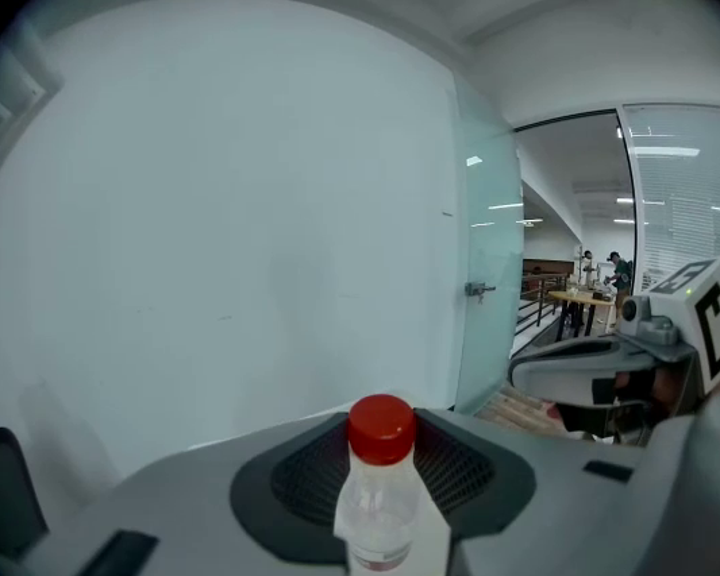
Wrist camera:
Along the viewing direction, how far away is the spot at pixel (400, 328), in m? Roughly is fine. 0.96 m.
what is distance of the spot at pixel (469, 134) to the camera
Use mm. 1043 mm.
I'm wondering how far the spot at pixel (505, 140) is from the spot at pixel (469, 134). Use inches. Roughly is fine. 22 in.
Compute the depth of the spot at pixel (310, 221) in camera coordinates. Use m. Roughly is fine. 0.72 m.
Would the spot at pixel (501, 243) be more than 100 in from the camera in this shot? No.
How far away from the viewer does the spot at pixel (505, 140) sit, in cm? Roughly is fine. 123 cm.
